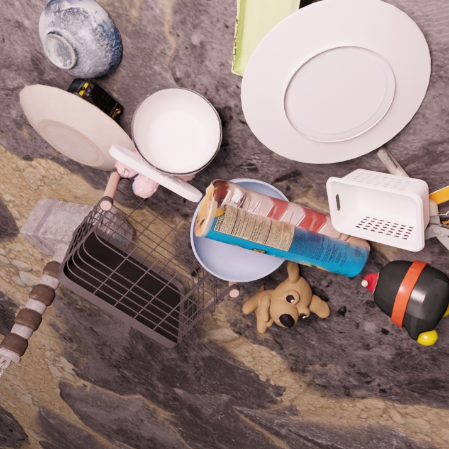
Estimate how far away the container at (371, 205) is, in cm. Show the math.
Opposite edges: (329, 210), (430, 210)
True size ≈ 12.5 cm
Size in the image = 430 - 329 = 101 px
Focal length ≈ 580 px
Distance from the camera = focal length · true size / size in the image = 580 · 12.5 / 101 = 71.8 cm
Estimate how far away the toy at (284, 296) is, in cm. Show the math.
Opposite edges: (256, 328), (311, 288)
True size ≈ 10.9 cm
Size in the image = √((311 - 256)² + (328 - 288)²) = 68 px
Distance from the camera = focal length · true size / size in the image = 580 · 10.9 / 68 = 93.0 cm
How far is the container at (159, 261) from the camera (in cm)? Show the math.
Opposite edges: (92, 208), (237, 295)
True size ≈ 25.3 cm
Size in the image = √((237 - 92)² + (295 - 208)²) = 169 px
Distance from the camera = focal length · true size / size in the image = 580 · 25.3 / 169 = 86.8 cm
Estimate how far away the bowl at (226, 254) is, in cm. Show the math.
Opposite edges: (238, 178), (238, 282)
True size ≈ 15.0 cm
Size in the image = 282 - 178 = 104 px
Distance from the camera = focal length · true size / size in the image = 580 · 15.0 / 104 = 83.7 cm
